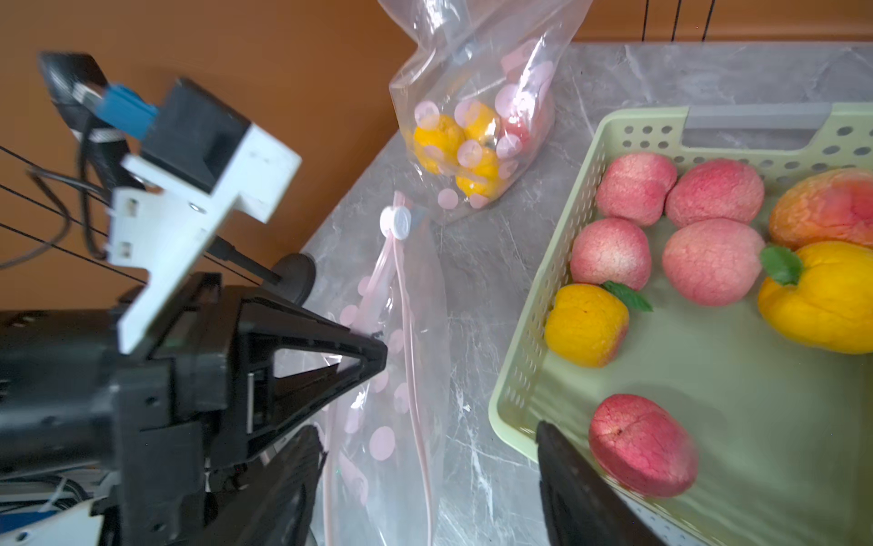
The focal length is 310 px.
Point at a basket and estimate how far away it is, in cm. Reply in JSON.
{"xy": [520, 378], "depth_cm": 25.2}
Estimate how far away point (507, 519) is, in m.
0.257
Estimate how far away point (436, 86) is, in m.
0.281
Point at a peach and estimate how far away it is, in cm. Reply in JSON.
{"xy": [642, 445], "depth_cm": 19.6}
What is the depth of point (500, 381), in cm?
22.7
